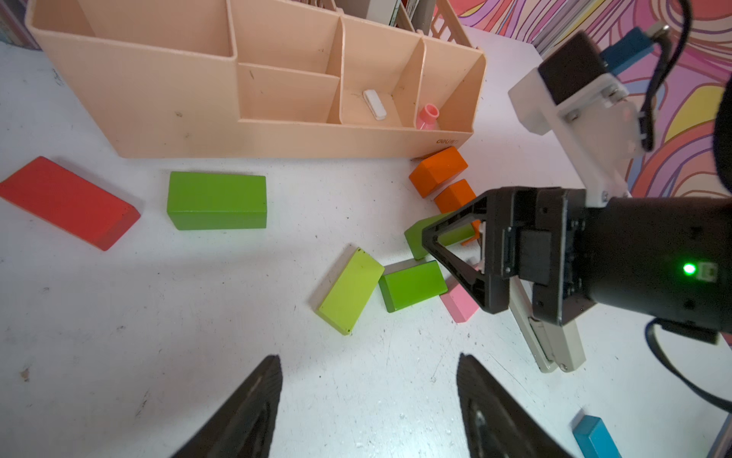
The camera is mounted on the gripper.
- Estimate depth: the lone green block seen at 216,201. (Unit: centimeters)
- approx. 17.5 cm
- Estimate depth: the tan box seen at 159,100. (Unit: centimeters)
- approx. 15.4 cm
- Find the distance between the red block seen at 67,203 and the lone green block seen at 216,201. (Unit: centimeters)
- approx. 8.2 cm
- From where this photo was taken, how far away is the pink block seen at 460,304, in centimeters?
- approx. 23.5 cm
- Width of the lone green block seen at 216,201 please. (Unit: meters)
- approx. 0.038 m
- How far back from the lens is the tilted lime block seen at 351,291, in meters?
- approx. 0.202 m
